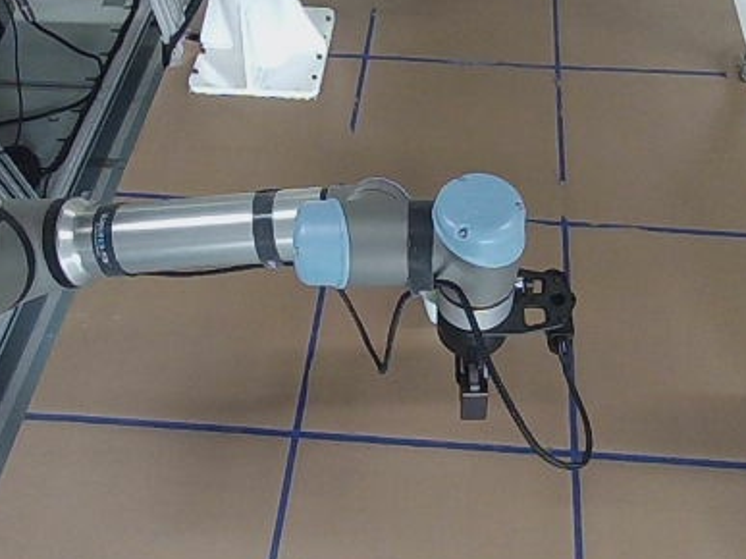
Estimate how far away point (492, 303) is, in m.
0.64
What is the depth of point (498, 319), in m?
0.67
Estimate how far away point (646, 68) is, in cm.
145.8
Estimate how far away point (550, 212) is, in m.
1.25
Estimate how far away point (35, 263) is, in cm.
70.1
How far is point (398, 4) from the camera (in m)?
1.57
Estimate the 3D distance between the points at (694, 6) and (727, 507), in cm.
108.4
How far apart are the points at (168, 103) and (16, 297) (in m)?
0.79
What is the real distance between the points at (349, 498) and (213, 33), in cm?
96.9
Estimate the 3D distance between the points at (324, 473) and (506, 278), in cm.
52.4
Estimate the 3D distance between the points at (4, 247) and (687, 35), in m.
1.35
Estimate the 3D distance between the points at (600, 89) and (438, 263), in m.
0.96
